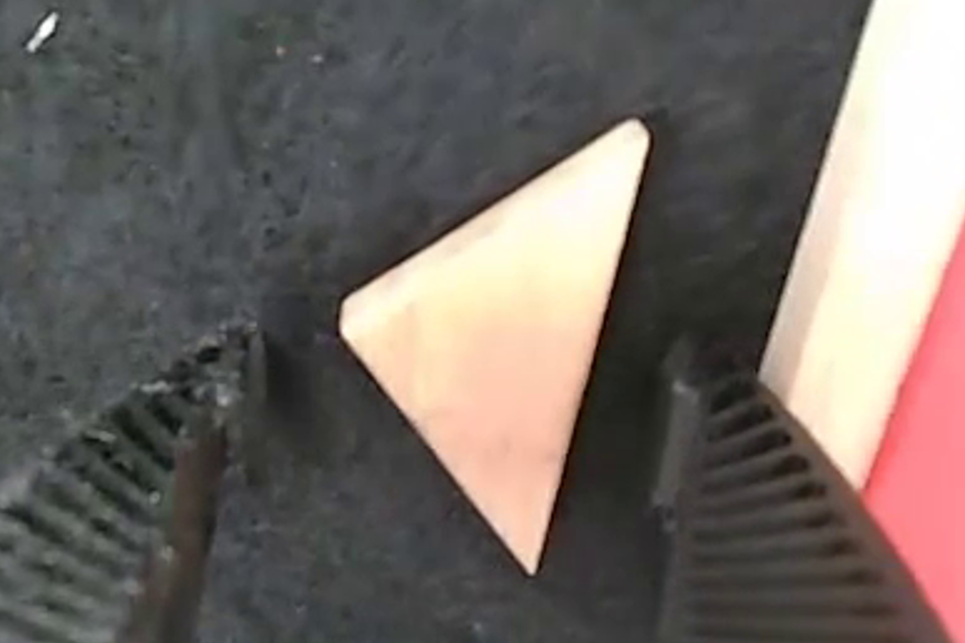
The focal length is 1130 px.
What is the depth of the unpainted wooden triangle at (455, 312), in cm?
11.8
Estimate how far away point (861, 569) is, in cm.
8.8
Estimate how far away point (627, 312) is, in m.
0.119
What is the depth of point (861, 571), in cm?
8.8
